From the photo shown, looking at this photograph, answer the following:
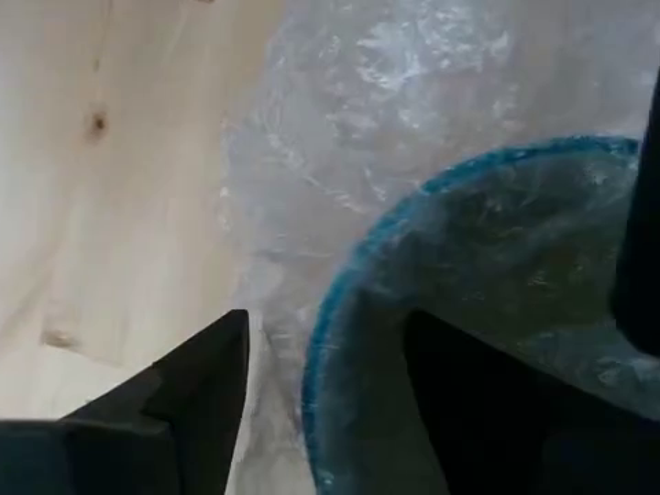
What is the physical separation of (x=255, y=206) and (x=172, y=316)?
0.191ft

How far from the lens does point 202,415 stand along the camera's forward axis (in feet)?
0.217

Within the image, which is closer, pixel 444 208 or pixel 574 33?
pixel 444 208

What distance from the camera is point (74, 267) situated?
178 millimetres

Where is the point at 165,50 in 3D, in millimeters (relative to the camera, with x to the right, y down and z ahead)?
(-68, -81, 178)

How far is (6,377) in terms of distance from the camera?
0.586 ft

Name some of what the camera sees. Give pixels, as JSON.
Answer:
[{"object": "blue-rimmed mug", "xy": [450, 316]}]

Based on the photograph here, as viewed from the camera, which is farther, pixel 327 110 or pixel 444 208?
pixel 327 110

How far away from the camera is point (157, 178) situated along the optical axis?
178 mm

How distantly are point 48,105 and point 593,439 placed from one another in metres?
0.211

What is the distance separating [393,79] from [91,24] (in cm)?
13.0

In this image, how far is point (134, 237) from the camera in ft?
0.585

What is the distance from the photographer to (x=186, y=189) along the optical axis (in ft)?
0.584

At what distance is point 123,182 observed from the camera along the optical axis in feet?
0.584

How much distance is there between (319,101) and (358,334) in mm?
89

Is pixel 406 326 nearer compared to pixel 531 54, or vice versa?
pixel 406 326

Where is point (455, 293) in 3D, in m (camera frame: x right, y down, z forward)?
(0.032, 0.012, 0.116)

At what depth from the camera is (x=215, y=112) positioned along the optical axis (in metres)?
0.178
